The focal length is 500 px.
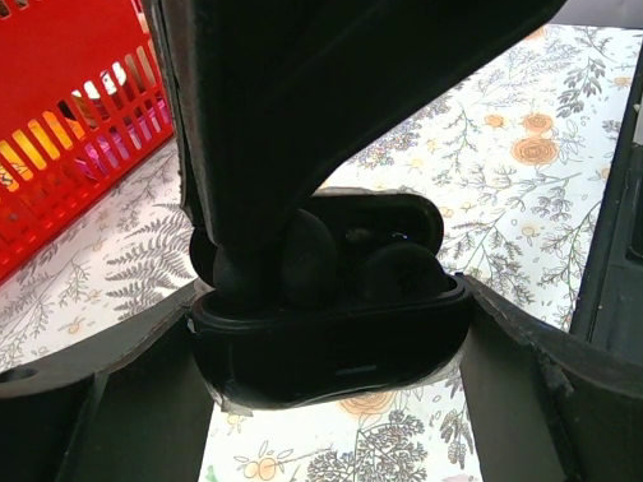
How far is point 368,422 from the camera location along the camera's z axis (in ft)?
1.022

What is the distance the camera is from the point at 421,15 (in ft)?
0.265

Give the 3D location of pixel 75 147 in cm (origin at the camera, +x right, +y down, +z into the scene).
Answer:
(-22.6, -8.7, 46.7)

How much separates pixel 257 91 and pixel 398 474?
26.9 centimetres

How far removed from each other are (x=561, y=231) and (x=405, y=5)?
1.127 feet

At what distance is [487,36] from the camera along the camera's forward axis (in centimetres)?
8.1

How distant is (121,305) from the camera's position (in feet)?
1.371

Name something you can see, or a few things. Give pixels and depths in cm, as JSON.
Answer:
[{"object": "black oval case", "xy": [331, 358], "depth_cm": 10.8}]

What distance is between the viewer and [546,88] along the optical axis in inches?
19.27

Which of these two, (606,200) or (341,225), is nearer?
(341,225)

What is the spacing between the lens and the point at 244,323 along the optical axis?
10.3cm

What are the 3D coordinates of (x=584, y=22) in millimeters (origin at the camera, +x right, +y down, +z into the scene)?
(325, -270, 588)

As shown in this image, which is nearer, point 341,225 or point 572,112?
point 341,225

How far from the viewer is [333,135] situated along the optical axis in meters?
0.091

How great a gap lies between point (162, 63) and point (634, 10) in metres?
0.666

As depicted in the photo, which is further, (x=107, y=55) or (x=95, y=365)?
(x=107, y=55)

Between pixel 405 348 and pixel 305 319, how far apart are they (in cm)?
2.5

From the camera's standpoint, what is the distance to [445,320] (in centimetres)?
11.4
